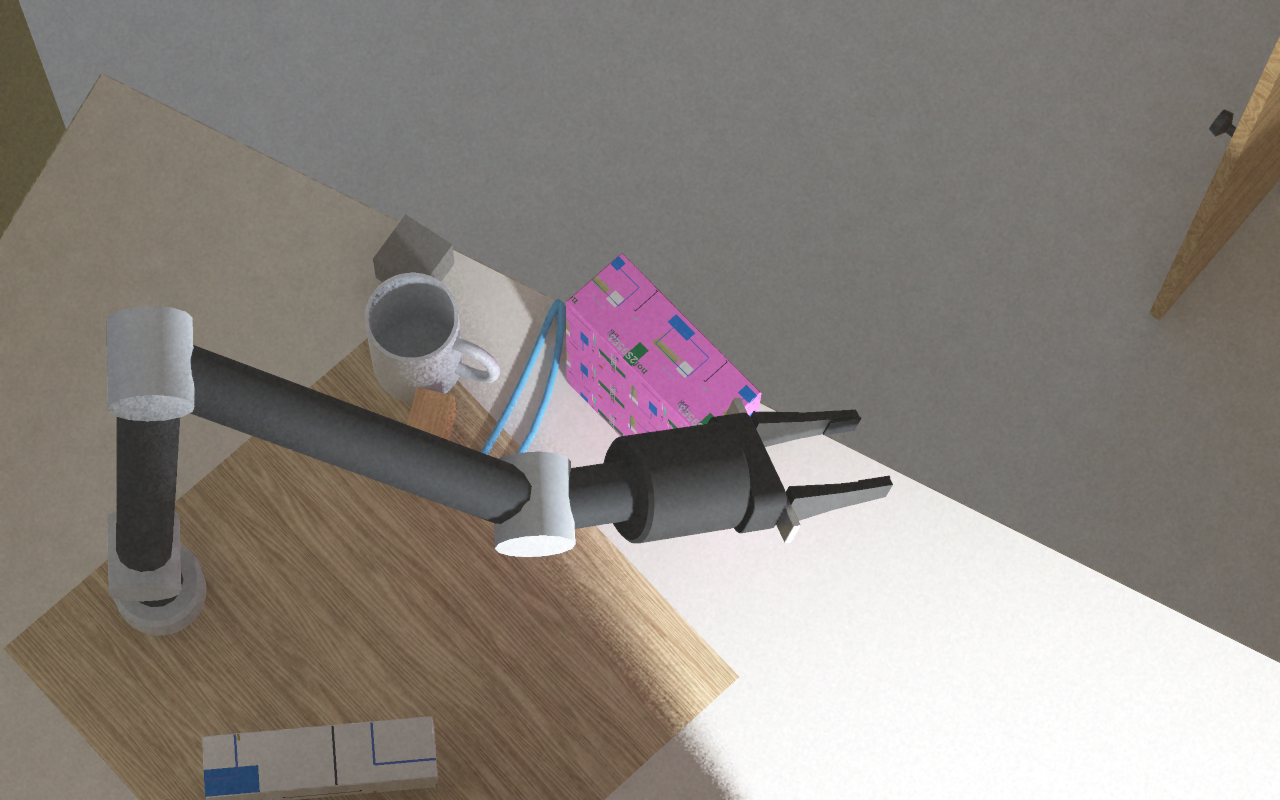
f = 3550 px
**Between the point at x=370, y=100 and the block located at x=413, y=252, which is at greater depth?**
point at x=370, y=100

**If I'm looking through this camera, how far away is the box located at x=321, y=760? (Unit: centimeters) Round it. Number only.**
268

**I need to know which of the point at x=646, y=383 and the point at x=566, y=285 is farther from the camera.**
point at x=566, y=285

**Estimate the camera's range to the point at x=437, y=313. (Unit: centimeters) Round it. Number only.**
280

